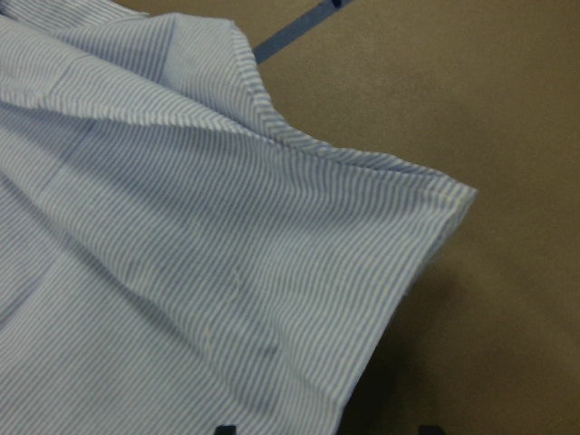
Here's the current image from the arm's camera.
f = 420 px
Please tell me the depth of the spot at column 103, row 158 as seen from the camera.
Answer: 19.5 centimeters.
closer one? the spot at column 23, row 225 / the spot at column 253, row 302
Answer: The spot at column 253, row 302.
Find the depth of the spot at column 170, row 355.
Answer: 17.2 centimeters.
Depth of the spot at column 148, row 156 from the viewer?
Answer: 19.4 centimeters.
